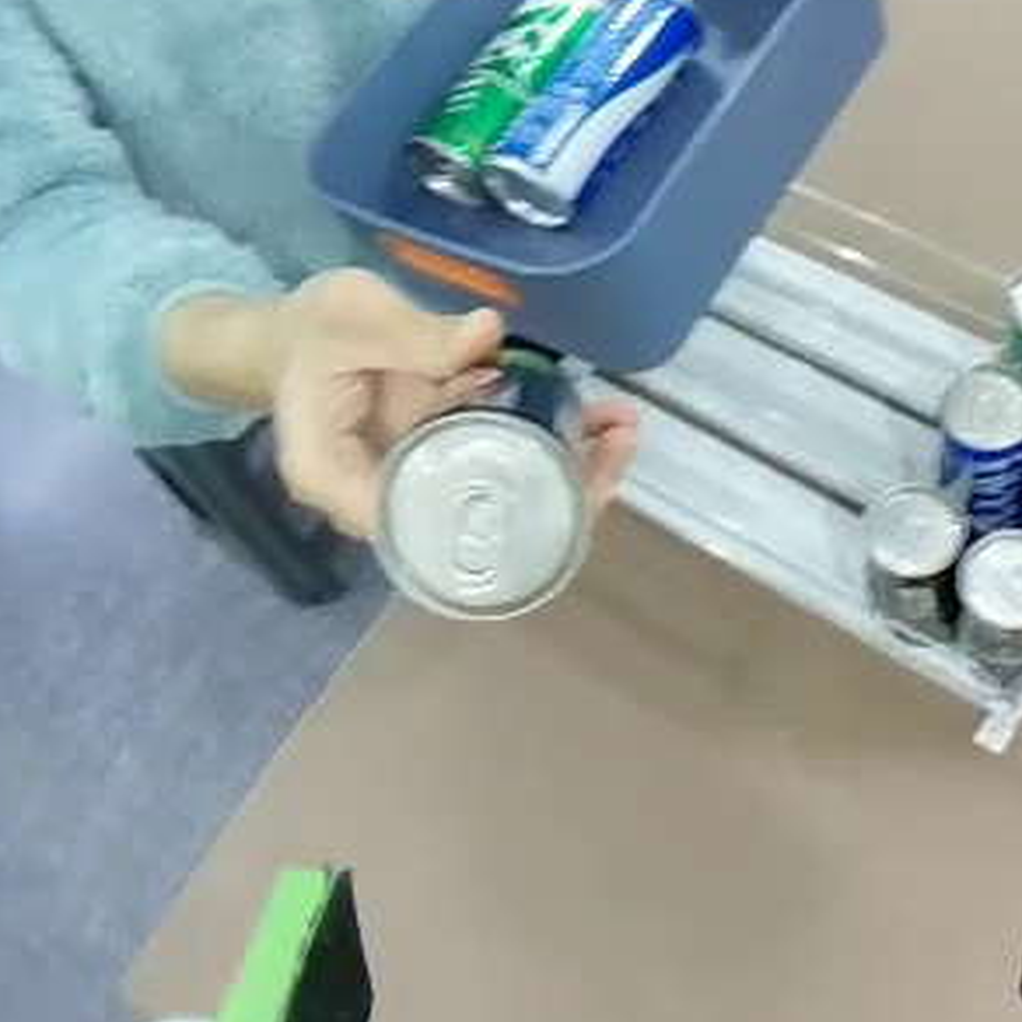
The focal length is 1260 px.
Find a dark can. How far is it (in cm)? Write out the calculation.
Location: (915, 523)
Edges: (867, 553), (954, 565)
Size in the image = sqrt((954 - 867)^2 + (565 - 553)^2) = 88 px
Physical size: about 4.4 cm
Depth = focal length * physical size / size in the image = 1260 * 4.4 / 88 = 63.0 cm
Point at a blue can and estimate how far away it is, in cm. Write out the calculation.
Location: (589, 113)
Edges: (559, 74), (636, 134)
Size in the image = sqrt((636 - 559)^2 + (134 - 74)^2) = 98 px
Physical size: about 4.9 cm
Depth = focal length * physical size / size in the image = 1260 * 4.9 / 98 = 63.0 cm
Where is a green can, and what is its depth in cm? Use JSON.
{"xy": [558, 15], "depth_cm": 61.4}
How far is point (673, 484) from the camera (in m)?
0.79
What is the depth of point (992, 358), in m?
0.79
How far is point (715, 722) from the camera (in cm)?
72.7
